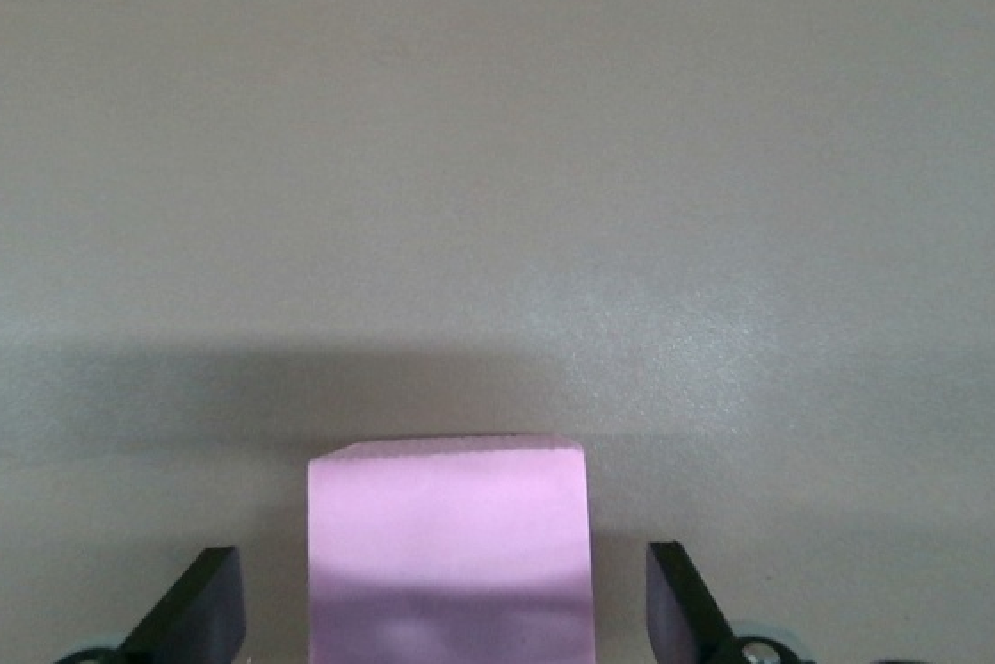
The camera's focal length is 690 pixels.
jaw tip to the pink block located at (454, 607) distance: 25 mm
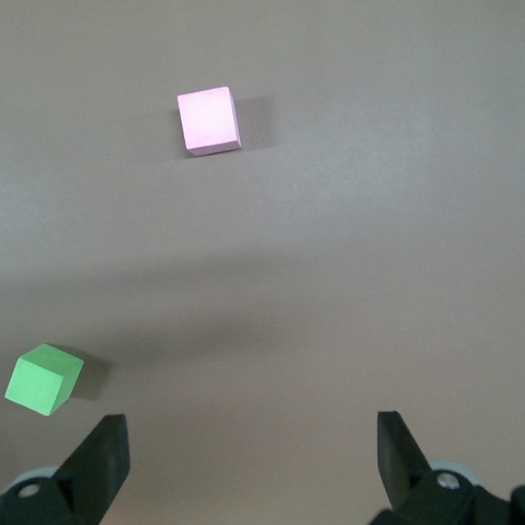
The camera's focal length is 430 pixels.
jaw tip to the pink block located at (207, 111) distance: 404 mm
